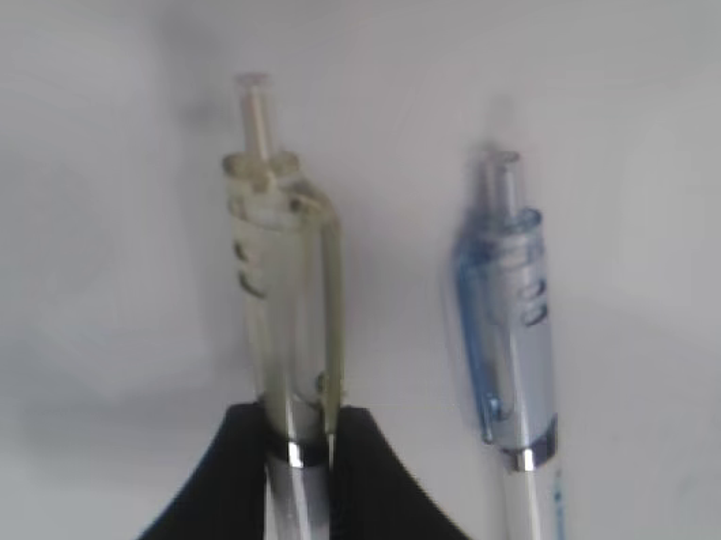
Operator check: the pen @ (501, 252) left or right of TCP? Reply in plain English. Going by the photo, right.
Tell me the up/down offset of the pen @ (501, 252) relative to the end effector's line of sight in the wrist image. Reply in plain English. About 0.034 meters up.
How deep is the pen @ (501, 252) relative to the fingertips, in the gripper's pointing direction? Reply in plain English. About 0.014 meters, forward only.
